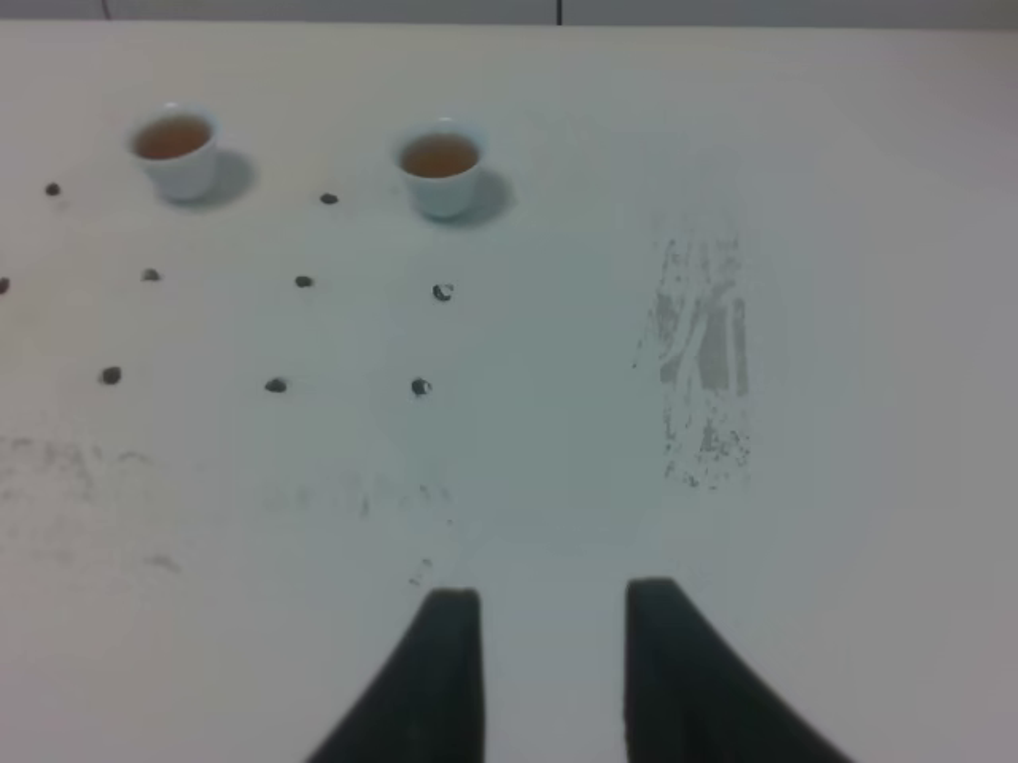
<question>Does the cup near (170, 143) have a width larger than 7 centimeters? Yes or no?</question>
<answer>no</answer>
<question>how far away is the cup near (170, 143) from the camera in this shot
[cm]</question>
<answer>The depth is 57.4 centimeters.</answer>
